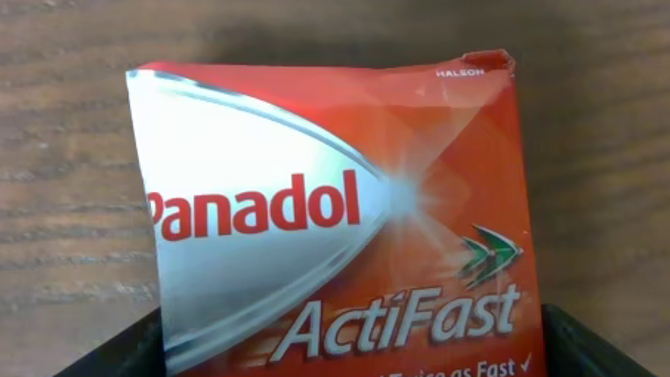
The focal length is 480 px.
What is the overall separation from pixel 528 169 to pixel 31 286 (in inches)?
4.65

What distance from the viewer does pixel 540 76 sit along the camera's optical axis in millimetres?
118

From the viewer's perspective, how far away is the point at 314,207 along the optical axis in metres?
0.081

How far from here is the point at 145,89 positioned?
8.1cm

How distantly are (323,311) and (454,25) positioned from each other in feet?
0.264

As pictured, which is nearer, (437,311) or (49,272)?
(437,311)

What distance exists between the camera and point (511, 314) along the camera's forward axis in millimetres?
82

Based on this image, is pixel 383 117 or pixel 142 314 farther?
pixel 142 314

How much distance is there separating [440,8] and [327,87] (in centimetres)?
5.5

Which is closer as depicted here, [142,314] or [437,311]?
[437,311]

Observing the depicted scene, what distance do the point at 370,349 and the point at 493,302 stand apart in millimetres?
22

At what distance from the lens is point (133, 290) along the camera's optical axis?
111 millimetres

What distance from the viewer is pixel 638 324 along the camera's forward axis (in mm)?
112

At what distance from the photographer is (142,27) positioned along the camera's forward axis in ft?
0.387

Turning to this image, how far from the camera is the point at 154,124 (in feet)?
0.265

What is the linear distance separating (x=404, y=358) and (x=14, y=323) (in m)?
0.087

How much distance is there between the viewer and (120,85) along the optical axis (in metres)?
0.116

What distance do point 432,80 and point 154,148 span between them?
1.94 inches

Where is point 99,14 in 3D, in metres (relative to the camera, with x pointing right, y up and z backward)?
(-0.057, 0.043, -0.118)

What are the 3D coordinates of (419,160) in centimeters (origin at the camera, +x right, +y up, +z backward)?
(1.5, 0.5, -8.3)

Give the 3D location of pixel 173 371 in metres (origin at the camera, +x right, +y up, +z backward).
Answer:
(-0.025, -0.029, -0.078)
